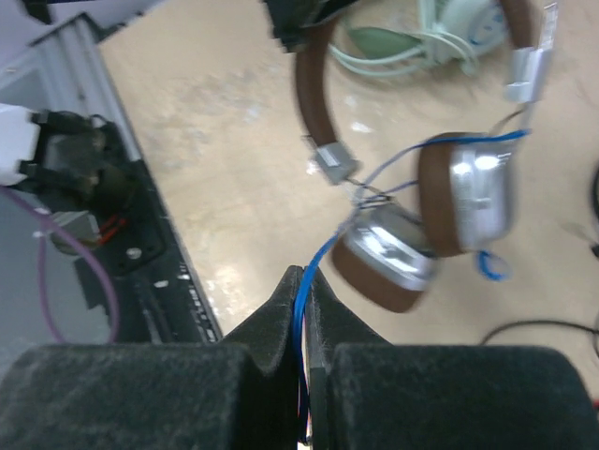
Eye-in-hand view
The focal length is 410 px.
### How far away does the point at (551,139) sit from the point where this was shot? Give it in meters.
Depth: 0.419 meters.

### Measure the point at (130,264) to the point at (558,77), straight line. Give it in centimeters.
52.4 centimeters or so.

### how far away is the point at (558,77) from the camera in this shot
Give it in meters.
I'd estimate 0.433 meters.

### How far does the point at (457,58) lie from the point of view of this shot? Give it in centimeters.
Somewhere near 43.6 centimeters.

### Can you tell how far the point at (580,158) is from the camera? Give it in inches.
Estimated at 16.1 inches.

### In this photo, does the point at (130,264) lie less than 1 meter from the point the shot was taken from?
Yep.

